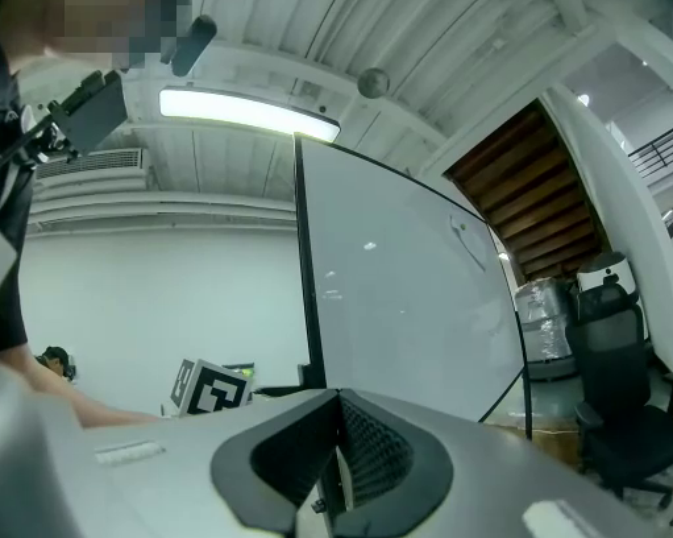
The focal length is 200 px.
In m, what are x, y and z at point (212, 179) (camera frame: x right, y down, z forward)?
(-1.264, -0.942, 1.810)

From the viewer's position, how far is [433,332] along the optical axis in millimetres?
456

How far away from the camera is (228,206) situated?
1876 mm

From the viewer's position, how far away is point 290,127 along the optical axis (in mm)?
1187

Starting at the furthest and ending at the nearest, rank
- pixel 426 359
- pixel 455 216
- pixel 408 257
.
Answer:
pixel 455 216, pixel 408 257, pixel 426 359

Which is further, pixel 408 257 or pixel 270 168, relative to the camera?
pixel 270 168

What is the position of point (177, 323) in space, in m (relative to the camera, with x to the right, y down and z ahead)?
(-1.512, 0.478, 1.542)

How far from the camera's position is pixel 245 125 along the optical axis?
1144 mm

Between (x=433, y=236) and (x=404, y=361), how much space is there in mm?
429

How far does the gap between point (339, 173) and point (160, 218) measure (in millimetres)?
2294

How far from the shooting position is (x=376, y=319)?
0.385m

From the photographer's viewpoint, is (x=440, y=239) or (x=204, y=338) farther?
(x=204, y=338)

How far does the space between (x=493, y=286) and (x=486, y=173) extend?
1.649 m

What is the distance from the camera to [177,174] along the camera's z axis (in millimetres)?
1613

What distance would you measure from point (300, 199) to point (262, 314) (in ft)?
5.794

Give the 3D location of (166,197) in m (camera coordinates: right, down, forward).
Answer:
(-1.629, -0.737, 1.559)

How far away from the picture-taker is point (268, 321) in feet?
6.310

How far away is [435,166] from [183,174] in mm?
2442

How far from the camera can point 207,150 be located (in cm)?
150.4

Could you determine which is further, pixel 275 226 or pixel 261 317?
pixel 275 226

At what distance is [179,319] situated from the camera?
1.567m

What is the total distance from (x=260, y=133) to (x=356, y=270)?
1451 mm

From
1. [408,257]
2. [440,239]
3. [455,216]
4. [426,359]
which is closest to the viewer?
[426,359]
